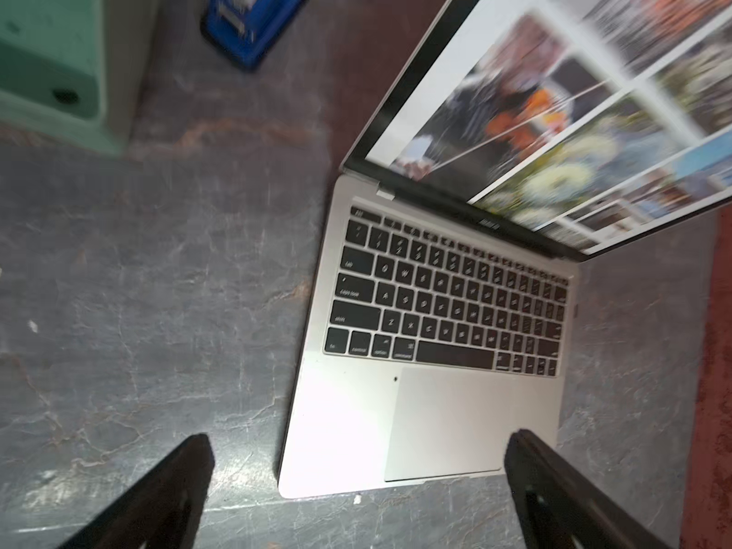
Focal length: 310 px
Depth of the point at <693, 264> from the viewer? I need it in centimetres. 52.6
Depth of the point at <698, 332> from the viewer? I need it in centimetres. 54.2
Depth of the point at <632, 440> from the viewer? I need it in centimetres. 44.9
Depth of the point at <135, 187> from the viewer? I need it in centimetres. 17.1
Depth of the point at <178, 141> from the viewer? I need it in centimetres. 18.0
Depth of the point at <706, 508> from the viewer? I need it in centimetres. 53.8
